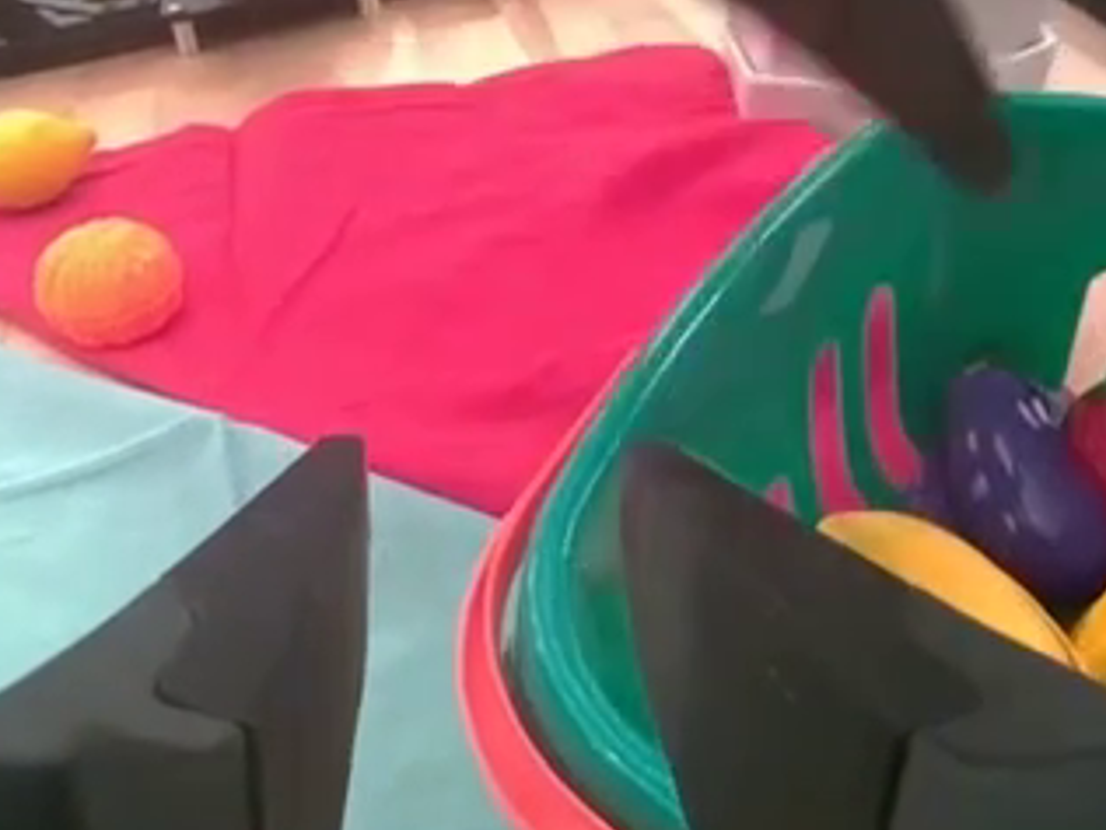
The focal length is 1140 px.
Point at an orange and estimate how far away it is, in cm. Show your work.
Position in the image: (110, 271)
Edges: (36, 283), (183, 283)
Size in pixels = 183 - 36 = 147 px
True size ≈ 5.2 cm
Depth = focal length * true size / size in pixels = 1140 * 5.2 / 147 = 40.3 cm
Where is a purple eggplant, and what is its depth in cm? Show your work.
Position in the image: (1030, 509)
Edges: (966, 371), (1074, 607)
Size in pixels = sqrt((1074 - 966)^2 + (607 - 371)^2) = 260 px
True size ≈ 6.0 cm
Depth = focal length * true size / size in pixels = 1140 * 6.0 / 260 = 26.3 cm
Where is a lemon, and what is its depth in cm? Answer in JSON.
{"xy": [26, 152], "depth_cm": 49.4}
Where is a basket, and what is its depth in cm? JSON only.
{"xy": [890, 278], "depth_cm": 27.5}
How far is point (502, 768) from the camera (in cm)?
16.6
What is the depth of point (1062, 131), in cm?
27.1
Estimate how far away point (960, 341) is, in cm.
29.4
